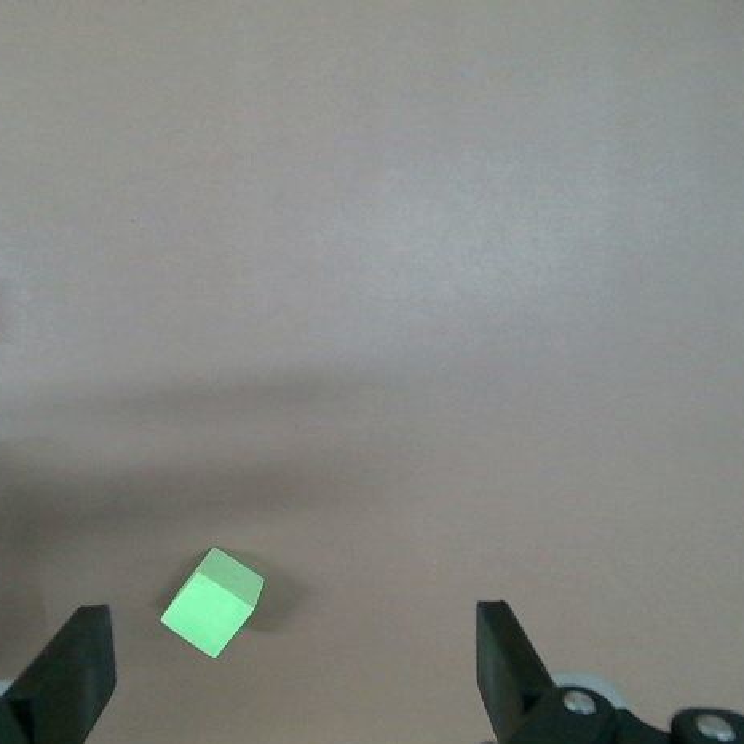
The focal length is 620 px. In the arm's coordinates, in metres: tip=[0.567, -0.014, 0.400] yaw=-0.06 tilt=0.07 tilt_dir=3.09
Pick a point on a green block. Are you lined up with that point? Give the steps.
Green block: pixel (217, 597)
Going straight down, the gripper lands at: (353, 399)
Error right in the image ~ -0.114 m
Error up in the image ~ -0.163 m
Image right, in the arm's axes = (cos(yaw), sin(yaw)) = (cos(-0.06), sin(-0.06)) = (0.998, -0.060)
Image up, in the arm's axes = (-sin(yaw), cos(yaw)) = (0.060, 0.998)
Move = error right * image right + error up * image up = -0.114 * (0.998, -0.060) + (-0.163) * (0.060, 0.998) = (-0.124, -0.156) m
New position = tip + move = (0.567, -0.014) + (-0.124, -0.156) = (0.443, -0.170) m
Distance to move = sqrt((-0.124)**2 + (-0.156)**2) = 0.199 m
Lined up (within 0.02 m)? 0.199 >= 0.02, so no
